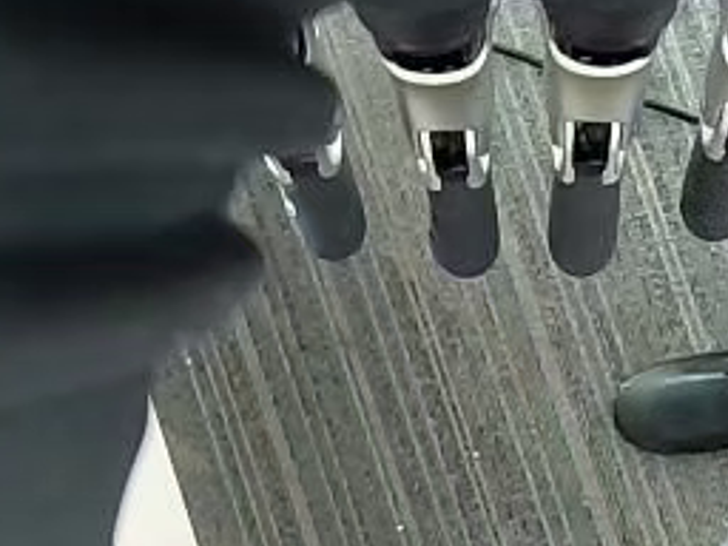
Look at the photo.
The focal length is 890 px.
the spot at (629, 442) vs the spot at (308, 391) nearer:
the spot at (629, 442)
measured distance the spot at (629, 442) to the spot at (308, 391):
0.274 m
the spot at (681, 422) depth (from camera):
0.598 m
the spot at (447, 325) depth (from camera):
0.718 m
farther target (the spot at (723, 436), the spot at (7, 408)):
the spot at (723, 436)
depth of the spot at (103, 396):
0.082 m
